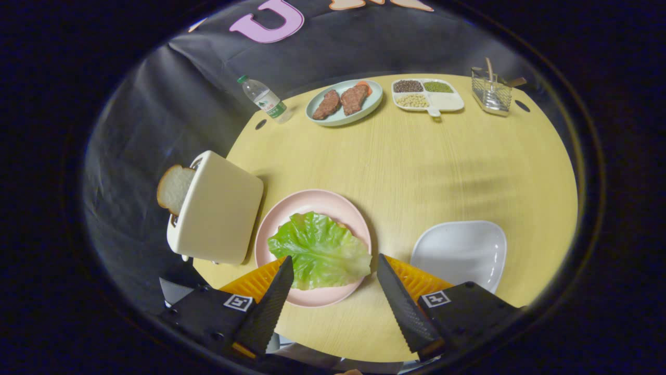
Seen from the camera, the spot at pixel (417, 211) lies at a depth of 22 cm.
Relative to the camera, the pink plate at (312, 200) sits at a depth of 28 cm.
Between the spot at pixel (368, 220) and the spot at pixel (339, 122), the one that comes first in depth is the spot at pixel (368, 220).
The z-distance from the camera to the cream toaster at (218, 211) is 25 cm.
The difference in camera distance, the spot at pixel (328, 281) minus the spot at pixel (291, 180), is -15 cm.
